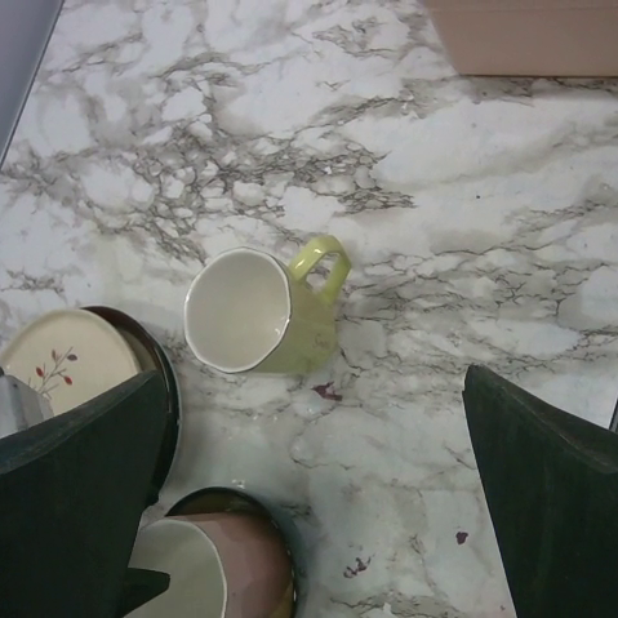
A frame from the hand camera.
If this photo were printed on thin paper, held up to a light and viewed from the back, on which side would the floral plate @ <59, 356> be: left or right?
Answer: right
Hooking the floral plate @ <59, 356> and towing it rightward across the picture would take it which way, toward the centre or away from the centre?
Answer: toward the centre
